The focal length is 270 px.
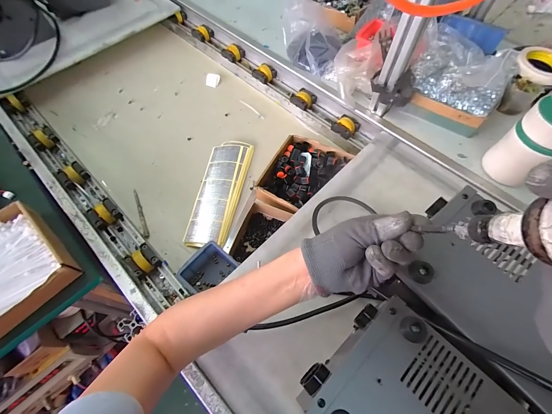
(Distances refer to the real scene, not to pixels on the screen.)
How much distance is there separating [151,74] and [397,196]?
87.4cm

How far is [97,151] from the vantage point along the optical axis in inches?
28.75

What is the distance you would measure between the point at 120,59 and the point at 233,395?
105.8 cm

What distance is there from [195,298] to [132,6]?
3.713 feet

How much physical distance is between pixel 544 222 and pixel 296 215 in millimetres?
426

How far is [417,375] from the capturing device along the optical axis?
275 millimetres

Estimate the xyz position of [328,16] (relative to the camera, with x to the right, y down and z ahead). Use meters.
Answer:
(0.155, -0.562, 0.808)

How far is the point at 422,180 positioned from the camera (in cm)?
57.5

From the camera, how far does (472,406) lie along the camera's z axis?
0.260 metres

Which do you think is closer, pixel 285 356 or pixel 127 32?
pixel 285 356

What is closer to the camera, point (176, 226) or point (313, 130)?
point (176, 226)

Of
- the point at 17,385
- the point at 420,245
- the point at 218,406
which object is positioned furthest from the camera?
the point at 17,385

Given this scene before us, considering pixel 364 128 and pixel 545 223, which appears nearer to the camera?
pixel 545 223

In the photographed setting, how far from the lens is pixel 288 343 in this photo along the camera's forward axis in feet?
1.388

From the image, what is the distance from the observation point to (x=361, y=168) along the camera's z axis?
0.592m

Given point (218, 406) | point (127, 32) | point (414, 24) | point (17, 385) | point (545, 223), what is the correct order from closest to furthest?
point (545, 223) → point (218, 406) → point (414, 24) → point (17, 385) → point (127, 32)

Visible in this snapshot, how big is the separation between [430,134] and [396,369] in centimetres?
55.7

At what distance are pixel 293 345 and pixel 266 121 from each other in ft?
1.881

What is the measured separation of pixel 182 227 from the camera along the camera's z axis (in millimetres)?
627

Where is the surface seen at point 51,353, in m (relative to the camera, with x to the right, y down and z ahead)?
(-0.509, 0.331, 0.621)

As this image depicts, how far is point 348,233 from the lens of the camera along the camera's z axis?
266 millimetres

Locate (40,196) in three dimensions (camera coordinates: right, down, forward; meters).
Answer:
(-0.513, -0.022, 0.595)

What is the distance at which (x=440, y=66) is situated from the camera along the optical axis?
61.9 cm
